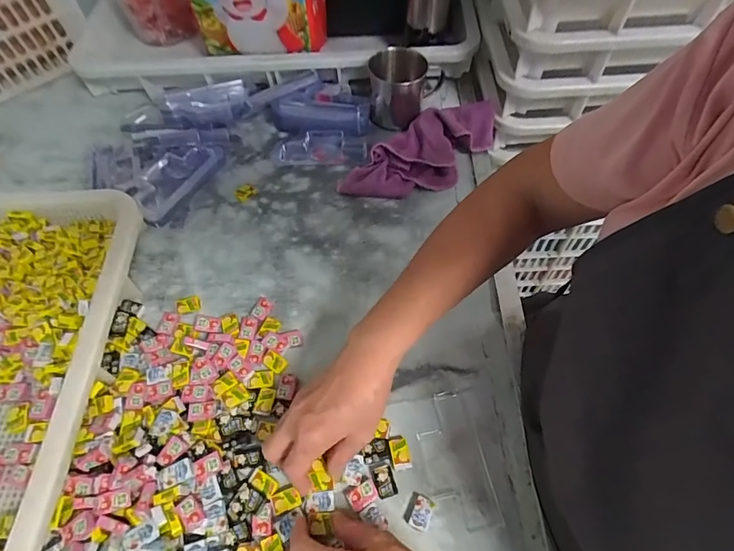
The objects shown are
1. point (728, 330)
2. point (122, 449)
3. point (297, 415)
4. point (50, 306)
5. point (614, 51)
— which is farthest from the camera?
point (614, 51)

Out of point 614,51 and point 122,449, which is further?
point 614,51

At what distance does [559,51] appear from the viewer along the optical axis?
523 mm

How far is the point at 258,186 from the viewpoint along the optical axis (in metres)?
0.595

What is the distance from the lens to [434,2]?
594 millimetres

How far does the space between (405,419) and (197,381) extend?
0.214m

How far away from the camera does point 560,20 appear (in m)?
0.502

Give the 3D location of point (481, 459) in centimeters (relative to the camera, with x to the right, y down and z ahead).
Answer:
(10.9, 17.5, 40.6)

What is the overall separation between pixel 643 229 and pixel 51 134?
0.822 metres

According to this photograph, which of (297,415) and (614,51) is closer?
(297,415)

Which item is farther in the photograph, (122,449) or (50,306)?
(50,306)

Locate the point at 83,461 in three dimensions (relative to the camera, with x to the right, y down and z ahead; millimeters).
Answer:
(-261, 171, 392)

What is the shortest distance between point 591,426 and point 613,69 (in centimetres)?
47.2

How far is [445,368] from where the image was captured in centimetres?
44.8

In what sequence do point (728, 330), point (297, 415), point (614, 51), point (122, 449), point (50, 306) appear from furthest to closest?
point (614, 51)
point (50, 306)
point (122, 449)
point (297, 415)
point (728, 330)

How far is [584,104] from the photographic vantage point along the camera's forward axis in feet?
1.889

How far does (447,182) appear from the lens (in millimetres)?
577

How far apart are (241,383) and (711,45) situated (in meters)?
0.442

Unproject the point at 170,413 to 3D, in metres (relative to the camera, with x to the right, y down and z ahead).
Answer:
(-0.190, 0.134, 0.413)

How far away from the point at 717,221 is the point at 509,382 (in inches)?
10.40

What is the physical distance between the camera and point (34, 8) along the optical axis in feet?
2.321

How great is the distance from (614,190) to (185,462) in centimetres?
41.0

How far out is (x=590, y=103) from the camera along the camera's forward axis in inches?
22.52
